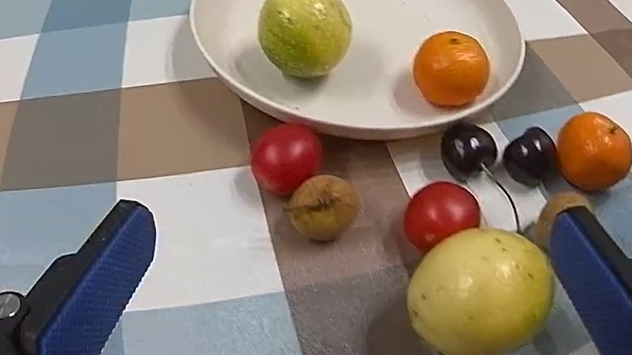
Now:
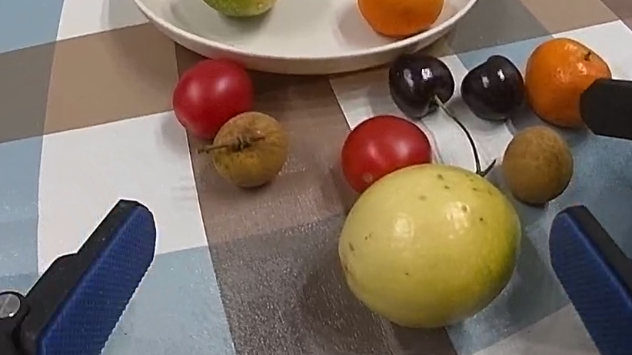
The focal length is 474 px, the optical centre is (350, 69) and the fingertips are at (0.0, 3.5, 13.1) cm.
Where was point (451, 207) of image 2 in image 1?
[507, 265]
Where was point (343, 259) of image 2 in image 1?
[412, 306]
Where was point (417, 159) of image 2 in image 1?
[471, 222]
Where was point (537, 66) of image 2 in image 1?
[568, 138]
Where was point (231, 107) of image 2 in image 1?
[306, 169]
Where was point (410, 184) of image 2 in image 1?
[473, 246]
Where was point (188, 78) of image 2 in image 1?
[266, 141]
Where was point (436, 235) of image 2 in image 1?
[495, 288]
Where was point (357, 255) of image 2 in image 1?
[428, 303]
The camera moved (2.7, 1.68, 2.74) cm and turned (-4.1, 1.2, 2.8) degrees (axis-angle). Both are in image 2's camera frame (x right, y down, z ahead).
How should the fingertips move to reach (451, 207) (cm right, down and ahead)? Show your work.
In image 1: (507, 265)
Lens distortion: too large to triangulate
Estimated depth ≈ 13.2 cm
Right of the camera ≈ 2.9 cm
Down from the camera ≈ 4.0 cm
Offset = (right, down, depth) - fingertips = (2.9, 4.0, 13.2) - (0.0, 3.5, 13.1) = (2.9, 0.5, 0.1) cm
Between the fingers? maybe
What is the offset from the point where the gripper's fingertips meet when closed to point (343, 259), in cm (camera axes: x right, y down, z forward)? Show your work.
In image 1: (412, 306)
Lens distortion: too large to triangulate
Estimated depth ≈ 14.1 cm
Right of the camera ≈ -0.2 cm
Down from the camera ≈ 6.0 cm
Offset = (right, down, depth) - fingertips = (-0.2, 6.0, 14.1) - (0.0, 3.5, 13.1) = (-0.2, 2.5, 1.0) cm
Between the fingers? no
